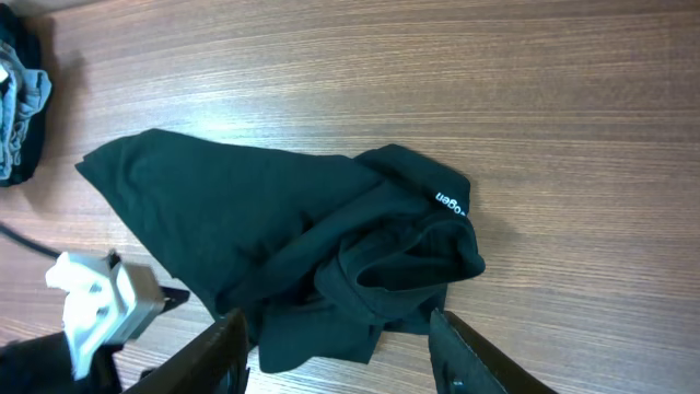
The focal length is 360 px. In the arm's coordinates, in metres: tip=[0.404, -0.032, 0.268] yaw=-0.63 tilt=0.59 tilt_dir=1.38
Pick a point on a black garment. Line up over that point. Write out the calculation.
Black garment: pixel (324, 241)
Going straight down, the gripper lands at: (420, 259)
Gap right in the picture ≈ -0.091 m
Gap up in the picture ≈ 0.016 m
Picture right, in the arm's axes = (cos(yaw), sin(yaw)) = (cos(-0.63), sin(-0.63)) = (0.808, -0.589)
Picture up, in the arm's axes = (-sin(yaw), cos(yaw)) = (0.589, 0.808)
Move = gap right · picture right + gap up · picture up = -0.091 · (0.808, -0.589) + 0.016 · (0.589, 0.808) = (-0.064, 0.067) m
Goal = tip + move = (0.404, -0.032) + (-0.064, 0.067) = (0.340, 0.035) m
Distance to move = √((-0.064)² + 0.067²) = 0.093 m
Lined up already (within 0.02 m)? 0.093 ≥ 0.02, so no
